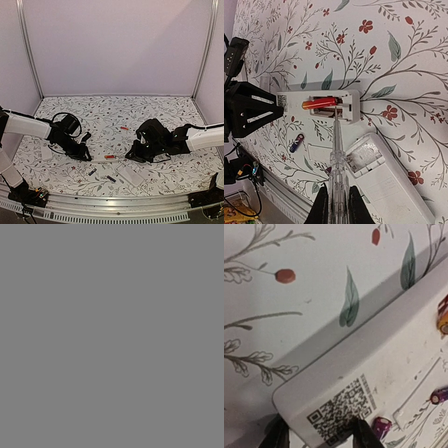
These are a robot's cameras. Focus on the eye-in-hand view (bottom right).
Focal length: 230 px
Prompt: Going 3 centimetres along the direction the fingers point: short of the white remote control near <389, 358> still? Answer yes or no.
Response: No.

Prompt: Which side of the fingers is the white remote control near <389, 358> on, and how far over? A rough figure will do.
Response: 0.03 metres to the right.

